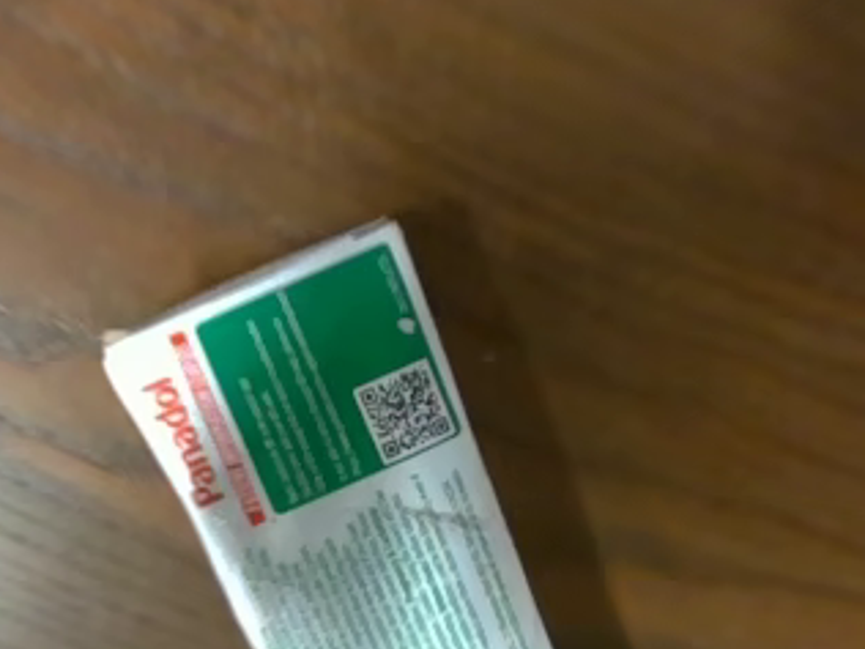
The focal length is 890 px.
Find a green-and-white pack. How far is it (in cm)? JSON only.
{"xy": [283, 382], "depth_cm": 14.3}
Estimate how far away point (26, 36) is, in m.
0.156
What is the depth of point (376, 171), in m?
0.165
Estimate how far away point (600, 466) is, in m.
0.179
